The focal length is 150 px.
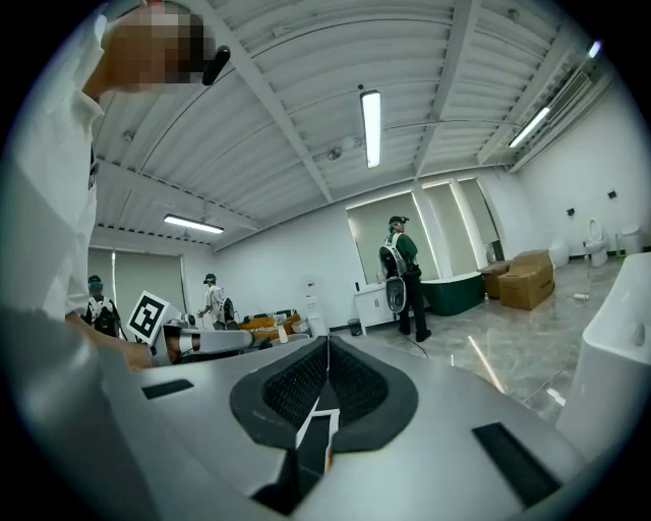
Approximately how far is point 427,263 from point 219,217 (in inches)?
165.01

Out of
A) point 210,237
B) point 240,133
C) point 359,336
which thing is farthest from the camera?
point 210,237

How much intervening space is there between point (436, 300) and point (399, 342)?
1.036 m

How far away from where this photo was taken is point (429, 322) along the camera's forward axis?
2203 millimetres

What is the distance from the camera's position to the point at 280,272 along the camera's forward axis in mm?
3498

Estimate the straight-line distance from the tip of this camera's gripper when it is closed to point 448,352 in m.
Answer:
2.021

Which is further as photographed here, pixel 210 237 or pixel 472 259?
pixel 210 237

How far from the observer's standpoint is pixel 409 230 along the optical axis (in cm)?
299.0

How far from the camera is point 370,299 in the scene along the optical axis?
2541mm

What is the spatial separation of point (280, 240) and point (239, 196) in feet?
4.555

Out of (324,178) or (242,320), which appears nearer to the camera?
(324,178)

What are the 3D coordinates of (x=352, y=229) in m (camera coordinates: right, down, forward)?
(0.484, -0.675, 3.244)

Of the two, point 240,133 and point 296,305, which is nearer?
point 240,133

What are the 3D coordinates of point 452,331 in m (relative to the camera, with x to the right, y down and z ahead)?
(1.673, 0.967, 1.663)

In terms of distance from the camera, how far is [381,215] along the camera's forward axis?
3136 mm

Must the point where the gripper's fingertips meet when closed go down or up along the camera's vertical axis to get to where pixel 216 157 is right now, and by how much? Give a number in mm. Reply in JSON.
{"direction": "up", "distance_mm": 1389}

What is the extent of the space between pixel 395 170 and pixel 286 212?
2.539 meters

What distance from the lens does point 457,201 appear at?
273.3 cm

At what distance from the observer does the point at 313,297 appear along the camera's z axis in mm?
2982

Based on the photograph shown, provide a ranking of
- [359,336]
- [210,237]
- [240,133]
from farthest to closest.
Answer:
[210,237] > [359,336] > [240,133]

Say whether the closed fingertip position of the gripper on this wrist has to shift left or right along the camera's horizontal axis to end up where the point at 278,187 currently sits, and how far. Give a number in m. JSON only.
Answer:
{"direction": "left", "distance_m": 0.931}

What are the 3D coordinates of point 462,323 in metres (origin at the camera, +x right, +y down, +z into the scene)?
(1.926, 0.909, 1.729)

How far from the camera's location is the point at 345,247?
3.223 metres

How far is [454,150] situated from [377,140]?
2.118m

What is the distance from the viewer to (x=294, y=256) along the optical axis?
3.447 meters

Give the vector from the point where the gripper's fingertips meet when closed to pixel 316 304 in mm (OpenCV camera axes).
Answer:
(-253, 818, 2847)

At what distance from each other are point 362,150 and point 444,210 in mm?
2187
